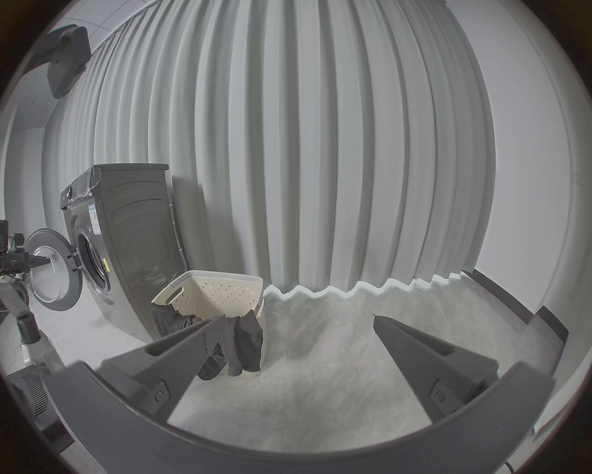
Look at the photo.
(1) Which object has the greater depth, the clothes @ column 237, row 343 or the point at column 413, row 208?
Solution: The point at column 413, row 208
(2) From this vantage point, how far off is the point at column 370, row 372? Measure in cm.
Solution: 49.8 cm
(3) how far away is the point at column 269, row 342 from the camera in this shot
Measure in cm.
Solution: 67.2 cm
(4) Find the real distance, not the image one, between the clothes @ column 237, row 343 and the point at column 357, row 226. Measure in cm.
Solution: 76.2 cm
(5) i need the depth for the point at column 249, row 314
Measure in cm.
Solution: 40.6 cm
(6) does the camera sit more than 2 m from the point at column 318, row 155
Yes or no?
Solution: No
